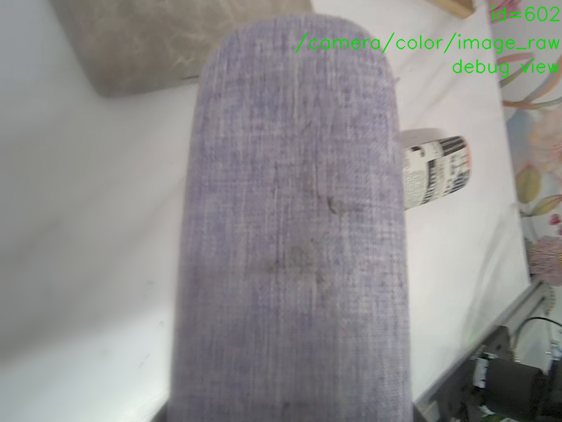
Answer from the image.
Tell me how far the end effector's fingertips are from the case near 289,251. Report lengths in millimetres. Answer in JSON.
{"value_mm": 54}
